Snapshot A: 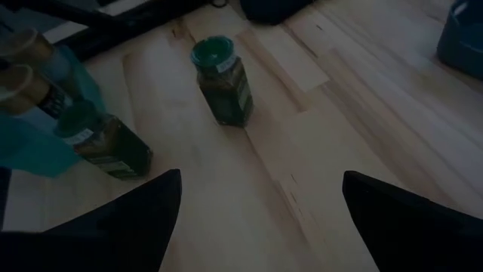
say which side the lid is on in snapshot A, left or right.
Left.
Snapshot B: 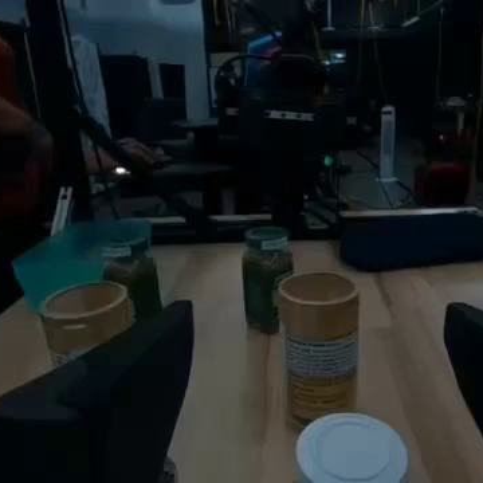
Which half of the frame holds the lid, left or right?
Right.
